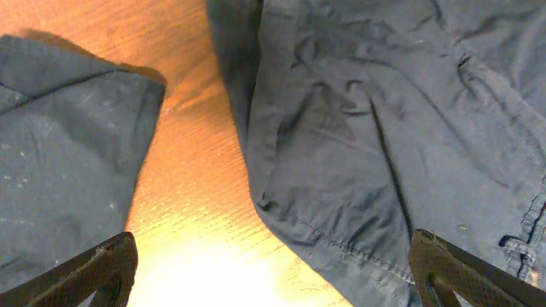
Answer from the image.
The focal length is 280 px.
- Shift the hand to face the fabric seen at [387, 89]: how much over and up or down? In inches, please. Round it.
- right by 4 inches / up by 1 inch
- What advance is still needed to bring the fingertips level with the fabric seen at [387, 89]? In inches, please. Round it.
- 7 inches
